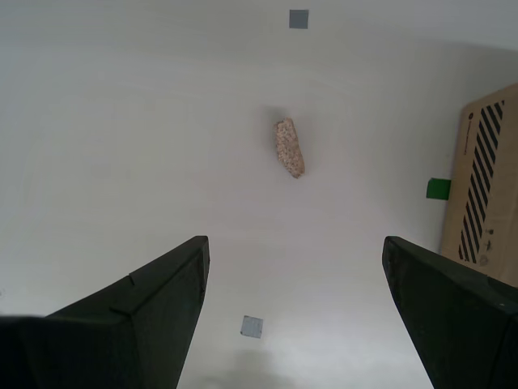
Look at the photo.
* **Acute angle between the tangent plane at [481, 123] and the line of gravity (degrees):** 2
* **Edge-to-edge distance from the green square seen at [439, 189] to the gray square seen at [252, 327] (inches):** 9.8
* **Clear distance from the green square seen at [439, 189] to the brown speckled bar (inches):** 6.0
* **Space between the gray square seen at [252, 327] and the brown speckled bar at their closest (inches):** 7.0
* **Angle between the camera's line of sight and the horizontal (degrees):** 87
